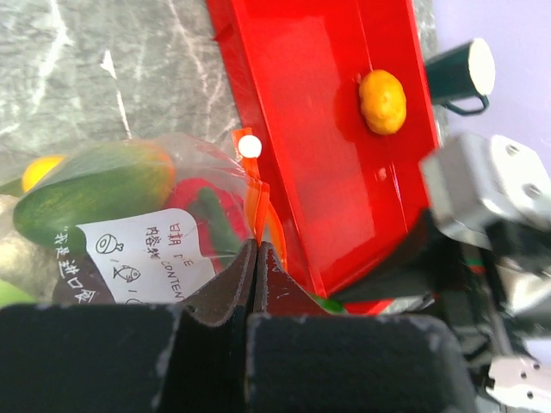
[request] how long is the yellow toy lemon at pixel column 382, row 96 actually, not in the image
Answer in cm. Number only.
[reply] 9.1
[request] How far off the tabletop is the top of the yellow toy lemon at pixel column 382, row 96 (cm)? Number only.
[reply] 6.1
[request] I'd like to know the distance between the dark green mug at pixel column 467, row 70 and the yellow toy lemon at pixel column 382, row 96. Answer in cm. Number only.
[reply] 14.0
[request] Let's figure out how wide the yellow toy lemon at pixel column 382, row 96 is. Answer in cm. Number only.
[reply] 6.2
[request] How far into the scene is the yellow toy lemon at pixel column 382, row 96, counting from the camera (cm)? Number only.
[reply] 46.6
